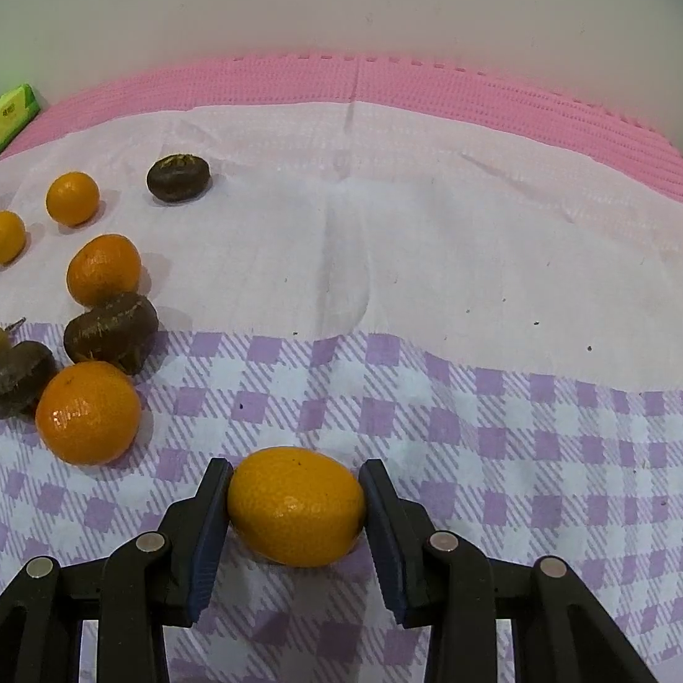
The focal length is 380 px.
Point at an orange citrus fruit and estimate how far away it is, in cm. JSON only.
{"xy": [297, 504], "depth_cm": 9.5}
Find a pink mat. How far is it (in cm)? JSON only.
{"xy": [421, 95], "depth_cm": 26.6}
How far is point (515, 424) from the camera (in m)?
0.132
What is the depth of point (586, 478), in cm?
11.7
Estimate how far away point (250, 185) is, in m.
0.207
